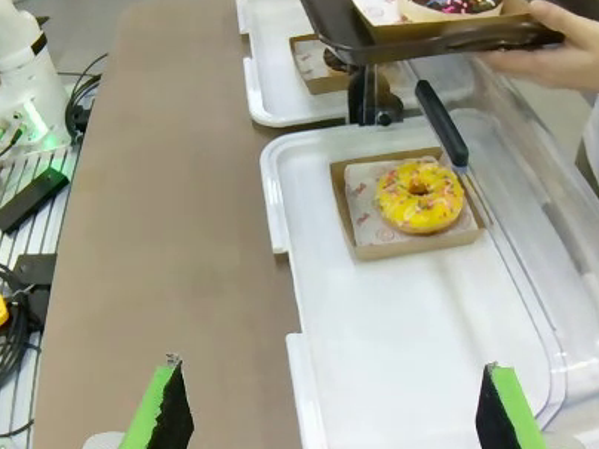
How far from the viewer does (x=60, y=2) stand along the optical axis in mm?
3305

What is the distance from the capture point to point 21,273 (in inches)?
29.53

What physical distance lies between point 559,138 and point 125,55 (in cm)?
171.3

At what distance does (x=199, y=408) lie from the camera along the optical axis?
452 mm

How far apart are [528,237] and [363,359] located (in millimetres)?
206

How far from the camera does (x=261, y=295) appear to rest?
1.735 feet

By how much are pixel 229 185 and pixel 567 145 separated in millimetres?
1737

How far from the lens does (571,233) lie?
327mm

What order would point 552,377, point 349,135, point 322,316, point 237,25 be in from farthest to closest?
1. point 237,25
2. point 349,135
3. point 322,316
4. point 552,377

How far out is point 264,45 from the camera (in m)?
0.85

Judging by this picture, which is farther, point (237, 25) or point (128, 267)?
point (237, 25)

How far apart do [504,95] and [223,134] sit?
1.302ft

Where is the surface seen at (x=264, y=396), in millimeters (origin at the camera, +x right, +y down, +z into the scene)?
(-31, 150, 454)

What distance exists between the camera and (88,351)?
0.50 m

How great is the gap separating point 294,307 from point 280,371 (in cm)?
6.9

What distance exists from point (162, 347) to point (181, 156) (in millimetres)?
281

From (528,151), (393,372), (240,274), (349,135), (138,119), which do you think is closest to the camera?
(528,151)

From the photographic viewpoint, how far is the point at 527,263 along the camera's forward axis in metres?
0.30

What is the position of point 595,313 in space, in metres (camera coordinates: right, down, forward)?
(0.177, 0.053, 0.287)

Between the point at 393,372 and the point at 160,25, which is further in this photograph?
the point at 160,25

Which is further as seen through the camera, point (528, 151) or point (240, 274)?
point (240, 274)

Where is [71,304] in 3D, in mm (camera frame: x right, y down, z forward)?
(-244, 85, 539)

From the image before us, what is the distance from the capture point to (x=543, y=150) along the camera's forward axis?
38.3 cm
